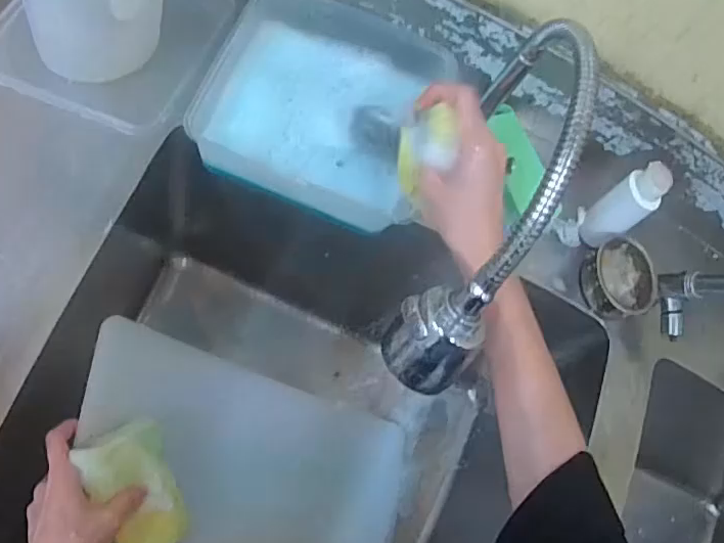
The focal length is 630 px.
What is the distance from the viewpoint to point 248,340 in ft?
2.549

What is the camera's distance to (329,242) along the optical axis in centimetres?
68.5

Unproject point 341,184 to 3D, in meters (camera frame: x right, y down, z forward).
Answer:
(-0.016, -0.072, 0.522)

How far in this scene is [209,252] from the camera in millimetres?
760

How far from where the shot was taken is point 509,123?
1.938 feet

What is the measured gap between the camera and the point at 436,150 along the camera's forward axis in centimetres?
42.5

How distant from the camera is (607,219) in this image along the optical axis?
56.7cm

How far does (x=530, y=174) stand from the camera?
59.3 cm

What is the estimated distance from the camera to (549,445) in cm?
39.1

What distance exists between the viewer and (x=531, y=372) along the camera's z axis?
40.2 cm
